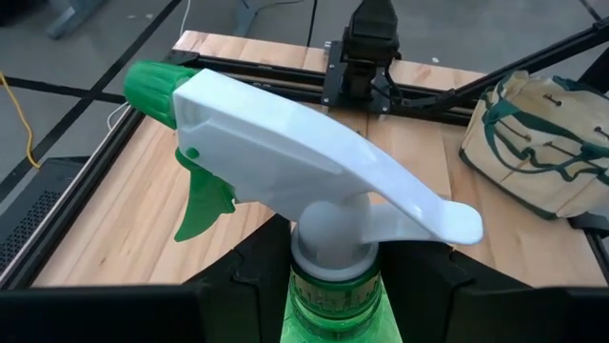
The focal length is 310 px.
1. As viewed from the wrist camera, by how much is the green nozzle cap at [155, 79] above or below the gripper's line?
Up by 5 cm
2. How far must I translate sideways so my jaws align with the green nozzle cap at [155, 79]?
Left by 5 cm
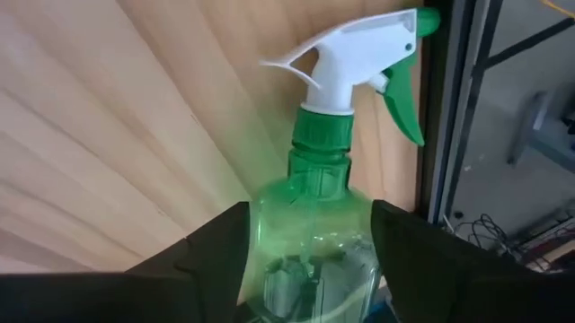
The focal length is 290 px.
3. As viewed from the wrist camera, by how much is the green spray bottle at [312, 274] above or below the gripper's line?
Down by 5 cm
